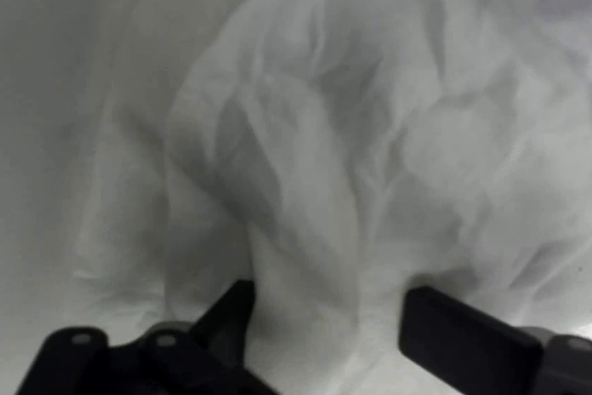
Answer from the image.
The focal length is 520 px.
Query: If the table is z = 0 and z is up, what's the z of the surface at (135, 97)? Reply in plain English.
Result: It's 0 mm up.
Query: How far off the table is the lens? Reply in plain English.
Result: It's 156 mm up.
